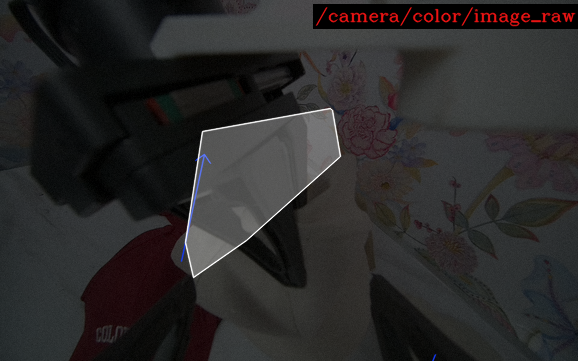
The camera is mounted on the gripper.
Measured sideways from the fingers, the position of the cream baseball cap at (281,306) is 0.1 cm to the left.
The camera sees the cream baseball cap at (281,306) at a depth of 11.2 cm.
